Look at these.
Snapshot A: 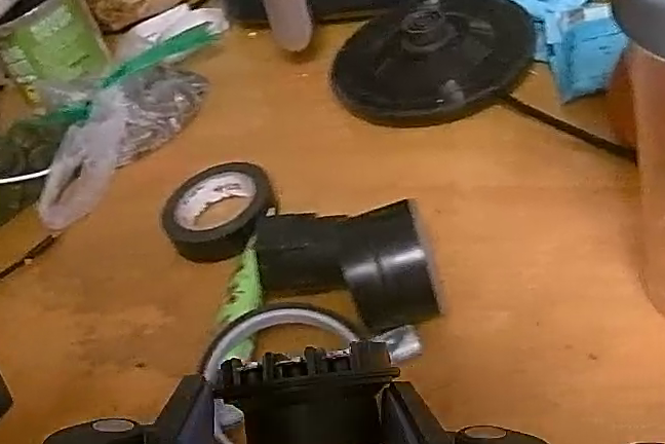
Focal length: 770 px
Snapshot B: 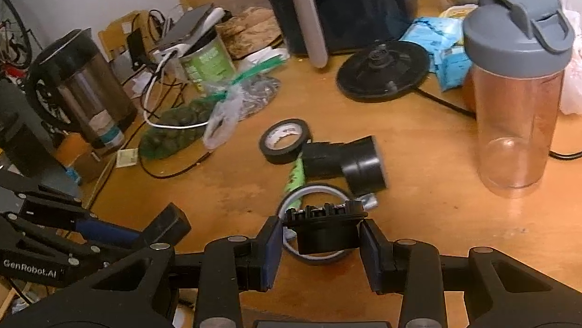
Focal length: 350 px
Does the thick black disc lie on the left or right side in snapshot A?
right
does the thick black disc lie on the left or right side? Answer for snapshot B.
right
